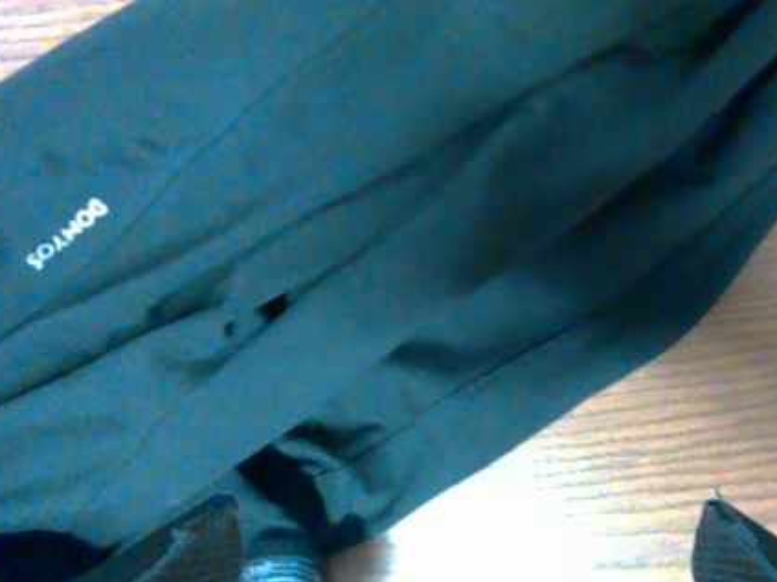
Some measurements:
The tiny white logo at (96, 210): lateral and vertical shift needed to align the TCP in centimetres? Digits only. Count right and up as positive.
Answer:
(-15.2, +1.5)
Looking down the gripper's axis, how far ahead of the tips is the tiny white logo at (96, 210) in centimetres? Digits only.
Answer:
16.4
